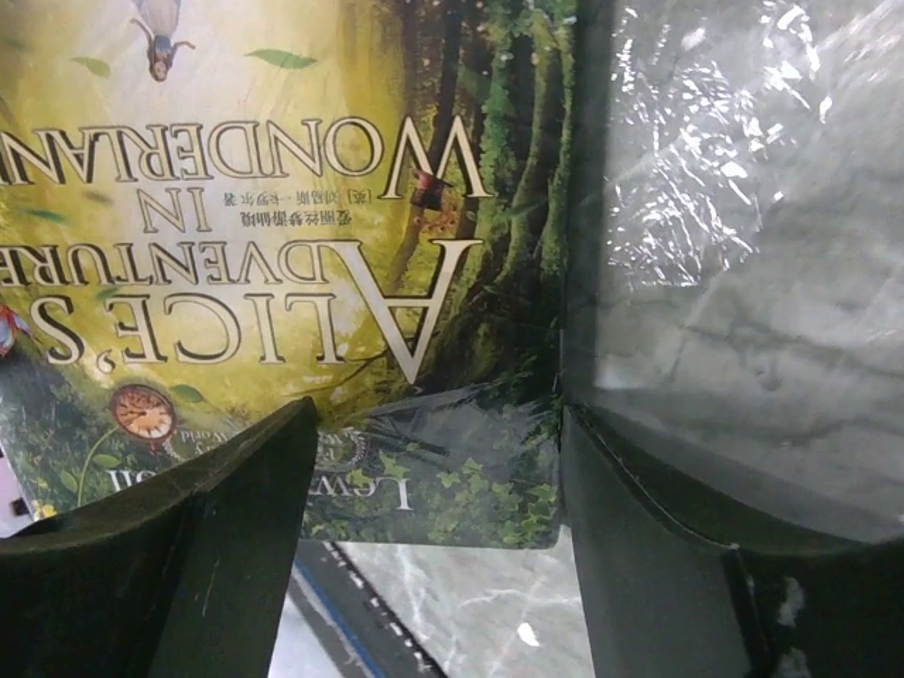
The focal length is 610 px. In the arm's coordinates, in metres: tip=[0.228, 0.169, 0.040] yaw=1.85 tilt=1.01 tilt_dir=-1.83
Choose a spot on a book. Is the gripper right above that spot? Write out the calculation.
Book: pixel (233, 191)
Where the gripper would land: (435, 413)
Gap right in the picture ≈ -0.030 m
Gap up in the picture ≈ 0.052 m
Picture right, in the arm's axes = (cos(yaw), sin(yaw)) = (cos(1.85), sin(1.85)) = (-0.276, 0.961)
Picture up, in the arm's axes = (-sin(yaw), cos(yaw)) = (-0.961, -0.276)
Move = gap right · picture right + gap up · picture up = -0.030 · (-0.276, 0.961) + 0.052 · (-0.961, -0.276) = (-0.042, -0.043) m
New position = tip + move = (0.228, 0.169) + (-0.042, -0.043) = (0.186, 0.126) m
Distance to move = √((-0.042)² + (-0.043)²) = 0.060 m
Lined up (within 0.02 m)? 0.060 ≥ 0.02, so no
